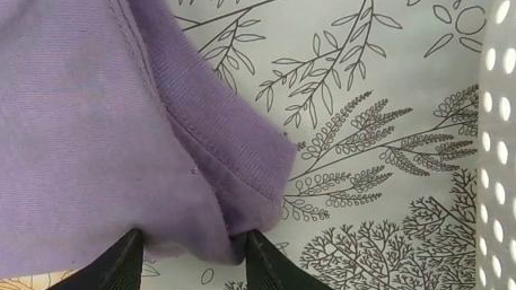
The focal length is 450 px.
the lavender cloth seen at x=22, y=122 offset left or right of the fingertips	Left 2 inches.
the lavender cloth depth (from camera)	6 inches.
